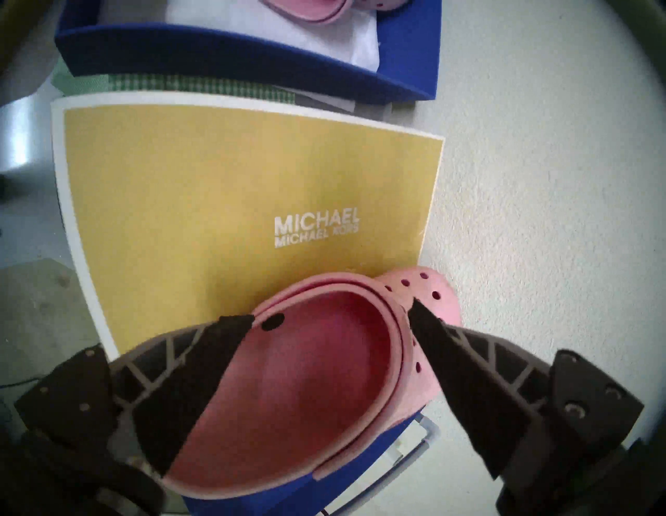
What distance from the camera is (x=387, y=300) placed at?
0.459ft

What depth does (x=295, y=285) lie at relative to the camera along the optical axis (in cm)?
15.3

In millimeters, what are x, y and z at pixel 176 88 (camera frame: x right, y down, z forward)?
(-116, -125, 170)

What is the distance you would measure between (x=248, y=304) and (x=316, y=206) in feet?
0.252

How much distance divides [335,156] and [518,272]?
23.3 centimetres

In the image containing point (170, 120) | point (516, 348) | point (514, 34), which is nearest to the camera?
point (516, 348)

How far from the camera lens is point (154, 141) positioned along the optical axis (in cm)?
9.7

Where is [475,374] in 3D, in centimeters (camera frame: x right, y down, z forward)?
(4.3, 3.5, 6.8)

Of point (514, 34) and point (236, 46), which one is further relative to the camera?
point (514, 34)

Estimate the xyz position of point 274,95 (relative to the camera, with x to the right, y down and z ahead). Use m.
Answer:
(-0.051, -0.148, 0.225)

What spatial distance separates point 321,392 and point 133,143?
162 millimetres

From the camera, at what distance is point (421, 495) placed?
41.3 centimetres

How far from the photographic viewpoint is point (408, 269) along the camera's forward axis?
8.64 inches

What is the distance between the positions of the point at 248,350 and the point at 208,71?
0.200m

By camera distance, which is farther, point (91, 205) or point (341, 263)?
point (341, 263)

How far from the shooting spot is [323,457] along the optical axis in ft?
0.357

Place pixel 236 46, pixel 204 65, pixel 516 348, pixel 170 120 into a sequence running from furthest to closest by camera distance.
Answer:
pixel 204 65 → pixel 236 46 → pixel 170 120 → pixel 516 348

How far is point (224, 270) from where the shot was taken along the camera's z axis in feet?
0.455

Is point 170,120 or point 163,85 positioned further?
point 163,85

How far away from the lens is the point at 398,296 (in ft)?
0.634

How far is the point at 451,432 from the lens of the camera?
347mm

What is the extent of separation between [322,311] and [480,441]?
11.6 centimetres
